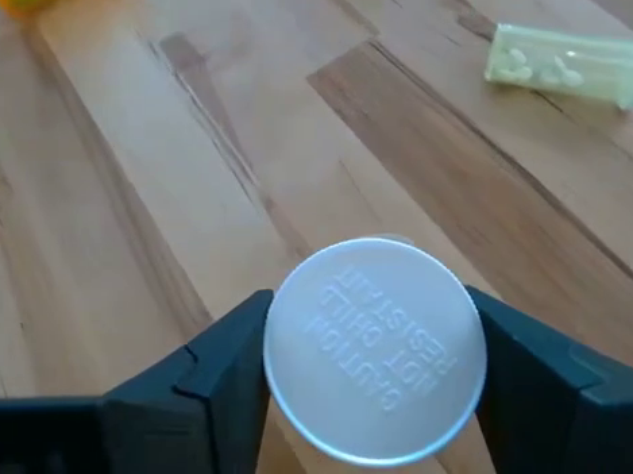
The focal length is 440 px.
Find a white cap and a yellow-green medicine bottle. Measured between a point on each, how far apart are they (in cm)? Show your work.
White cap: at (375, 339), depth ≈ 8.7 cm
Yellow-green medicine bottle: at (609, 69), depth ≈ 16.9 cm
Offset in the image plane ≈ 13.2 cm
Depth offset = 16.9 - 8.7 = 8.2 cm
Distance = √(offset in the image plane² + depth offset²) = √(13.2² + 8.2²) = 15.5 cm
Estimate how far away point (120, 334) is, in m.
0.159
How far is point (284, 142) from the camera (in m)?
0.184
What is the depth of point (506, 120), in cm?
18.0
